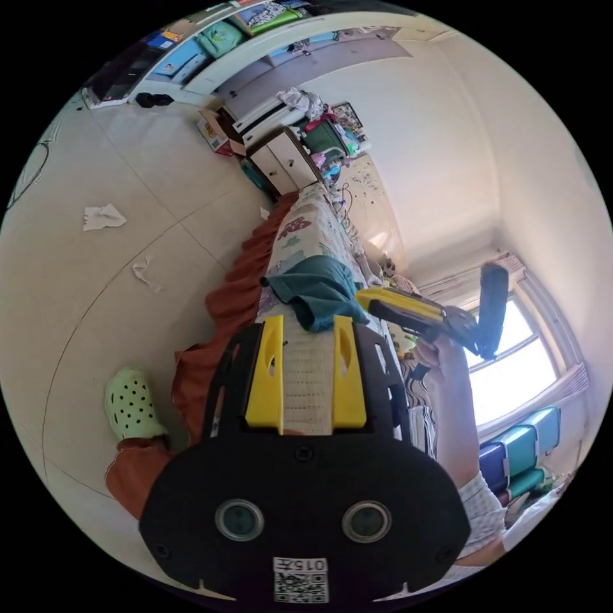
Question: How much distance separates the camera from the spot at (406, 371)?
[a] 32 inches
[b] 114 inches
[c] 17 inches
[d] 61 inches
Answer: [d] 61 inches

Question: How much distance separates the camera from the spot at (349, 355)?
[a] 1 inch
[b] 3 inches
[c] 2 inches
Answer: [b] 3 inches

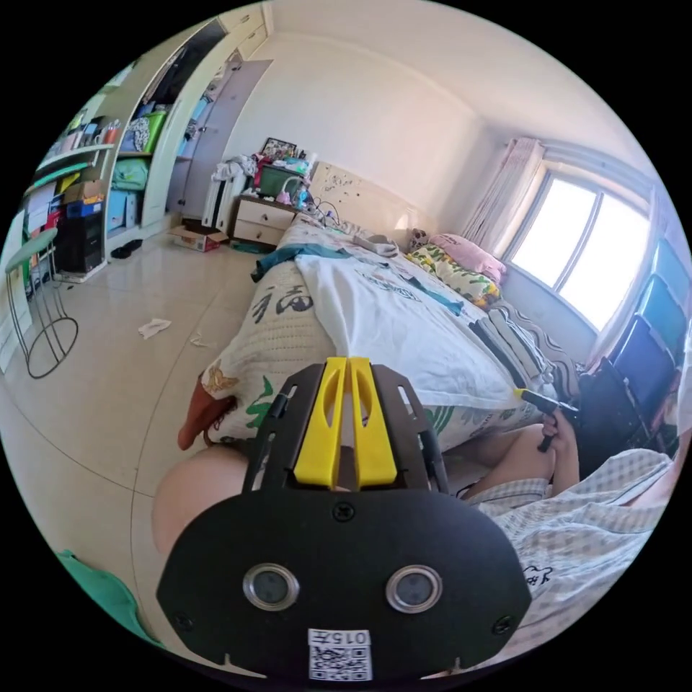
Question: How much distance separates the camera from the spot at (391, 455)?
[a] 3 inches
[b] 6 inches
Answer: [a] 3 inches

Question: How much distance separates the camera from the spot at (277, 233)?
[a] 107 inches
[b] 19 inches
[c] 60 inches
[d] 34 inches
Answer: [c] 60 inches

